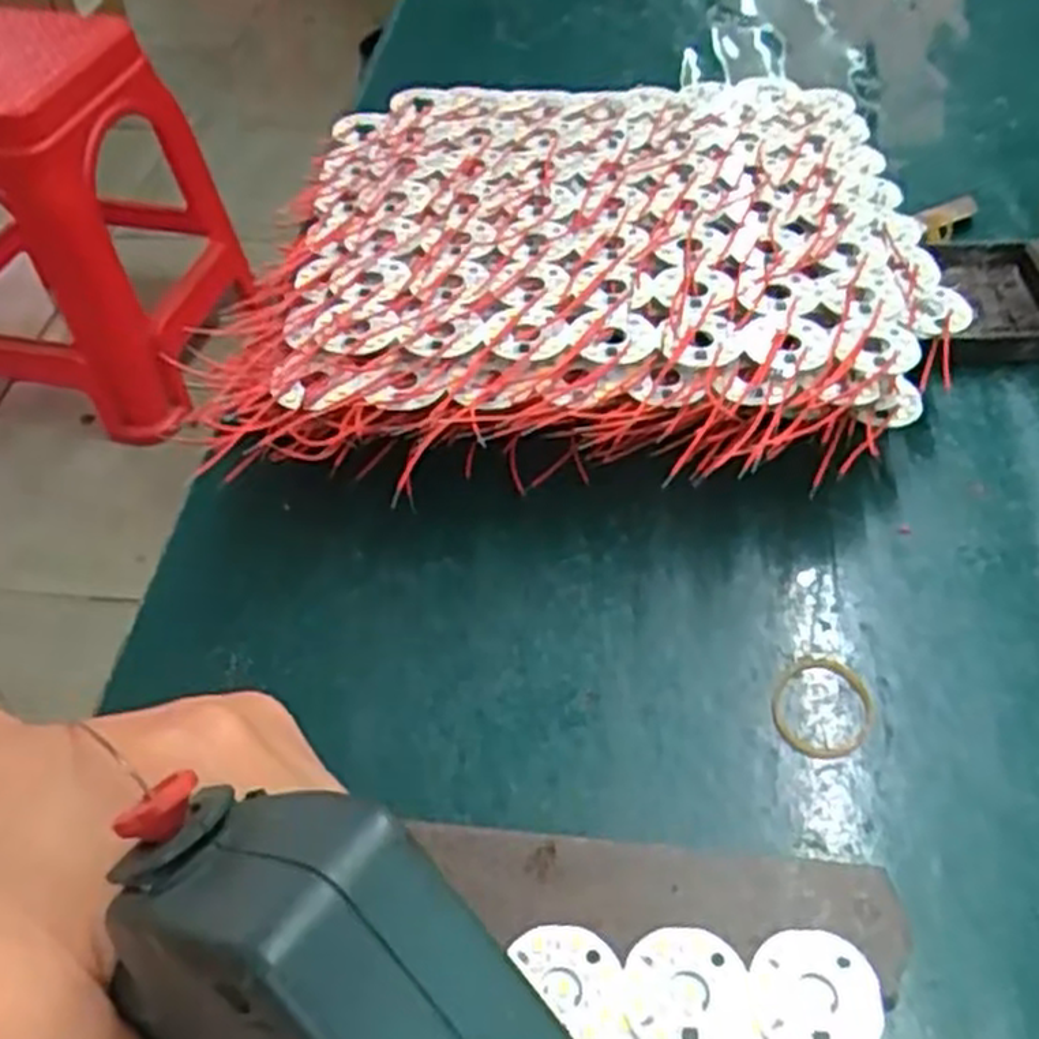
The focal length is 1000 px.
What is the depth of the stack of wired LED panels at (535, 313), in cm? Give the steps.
Endpoints: (231, 323), (971, 308)
Actual size ≈ 32.1 cm
Size in pixels = √((971 − 231)² + (323 − 308)²) = 740 px
Distance from the camera = focal length × actual size ÷ size in pixels = 1000 × 32.1 ÷ 740 = 43.4 cm
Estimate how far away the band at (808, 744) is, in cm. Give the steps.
Endpoints: (823, 656), (823, 760)
Actual size ≈ 3.3 cm
Size in pixels = 760 − 656 = 104 px
Distance from the camera = focal length × actual size ÷ size in pixels = 1000 × 3.3 ÷ 104 = 31.7 cm
